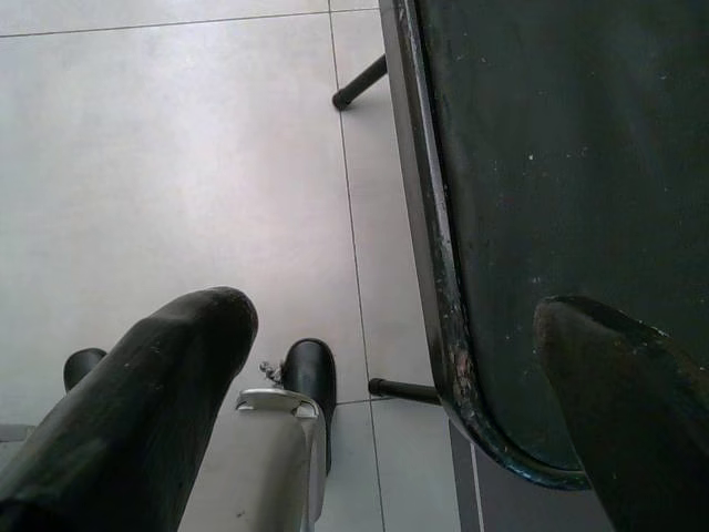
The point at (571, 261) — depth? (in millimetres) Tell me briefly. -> Relative to the camera, the point at (571, 261) sits at a depth of 196 millimetres.
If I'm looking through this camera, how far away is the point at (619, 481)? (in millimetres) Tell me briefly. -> The point at (619, 481) has a depth from the camera of 74 millimetres.
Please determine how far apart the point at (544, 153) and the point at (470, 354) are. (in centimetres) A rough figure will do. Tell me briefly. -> A string stretched from the point at (544, 153) to the point at (470, 354) would measure 10 centimetres.
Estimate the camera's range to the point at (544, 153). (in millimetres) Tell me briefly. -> The distance between the lens and the point at (544, 153) is 201 millimetres.
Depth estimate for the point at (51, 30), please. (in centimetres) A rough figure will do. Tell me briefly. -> From where the picture was taken, the point at (51, 30) is about 62 centimetres away.
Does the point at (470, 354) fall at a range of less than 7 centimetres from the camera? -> No.
